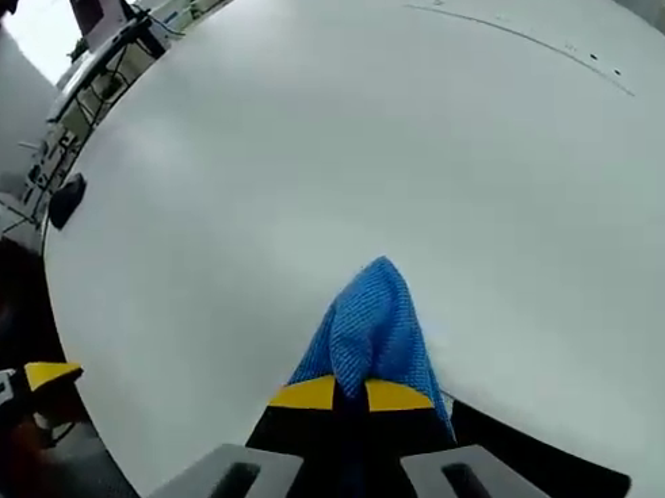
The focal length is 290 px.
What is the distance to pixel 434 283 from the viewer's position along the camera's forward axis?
14.0cm

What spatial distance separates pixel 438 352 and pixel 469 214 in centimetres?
7.8

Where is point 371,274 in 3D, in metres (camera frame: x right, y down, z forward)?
(0.017, 0.011, 0.122)

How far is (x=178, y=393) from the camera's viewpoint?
6.02 inches

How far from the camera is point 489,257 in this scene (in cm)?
13.6

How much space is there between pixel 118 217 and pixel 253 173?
0.17 meters

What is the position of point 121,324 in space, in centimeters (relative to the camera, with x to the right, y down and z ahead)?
(-17.9, 6.4, 18.7)

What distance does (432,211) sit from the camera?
0.506 ft

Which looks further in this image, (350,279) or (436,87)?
(436,87)

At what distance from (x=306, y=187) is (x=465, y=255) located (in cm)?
10.6

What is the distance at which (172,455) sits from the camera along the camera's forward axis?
0.14m

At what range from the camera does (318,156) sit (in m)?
0.19

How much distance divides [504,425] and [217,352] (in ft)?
0.54

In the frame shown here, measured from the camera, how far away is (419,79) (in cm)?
19.6

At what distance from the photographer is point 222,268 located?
17.6 cm

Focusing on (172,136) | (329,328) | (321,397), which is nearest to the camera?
(321,397)

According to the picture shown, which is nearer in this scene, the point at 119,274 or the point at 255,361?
the point at 255,361

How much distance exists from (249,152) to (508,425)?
0.810 feet

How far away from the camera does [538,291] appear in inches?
4.82

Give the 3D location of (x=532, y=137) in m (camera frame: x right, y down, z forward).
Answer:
(0.142, -0.079, 0.154)

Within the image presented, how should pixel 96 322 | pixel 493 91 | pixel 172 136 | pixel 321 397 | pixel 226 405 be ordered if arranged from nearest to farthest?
pixel 321 397, pixel 226 405, pixel 493 91, pixel 96 322, pixel 172 136

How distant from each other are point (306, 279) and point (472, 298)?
90 mm

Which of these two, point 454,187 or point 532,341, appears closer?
point 532,341
